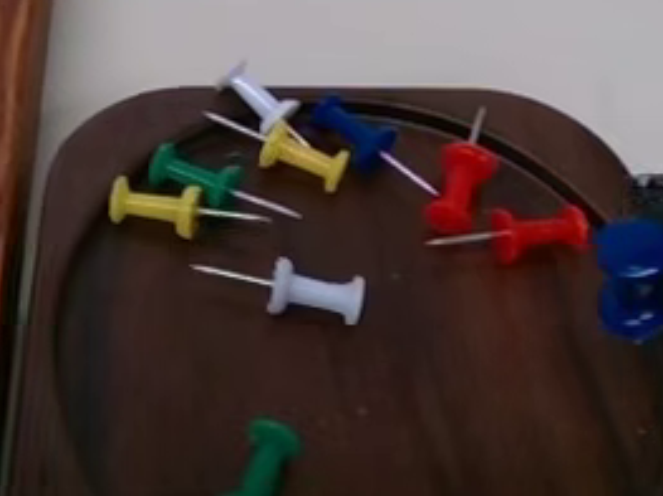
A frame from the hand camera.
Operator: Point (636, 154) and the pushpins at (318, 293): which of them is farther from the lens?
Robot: point (636, 154)
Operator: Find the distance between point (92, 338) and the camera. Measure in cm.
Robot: 14.0 centimetres
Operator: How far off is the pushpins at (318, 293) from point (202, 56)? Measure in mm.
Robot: 59 millimetres
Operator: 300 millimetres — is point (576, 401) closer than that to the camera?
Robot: yes
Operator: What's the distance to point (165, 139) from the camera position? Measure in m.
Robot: 0.159 metres
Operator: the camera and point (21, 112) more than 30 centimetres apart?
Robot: no
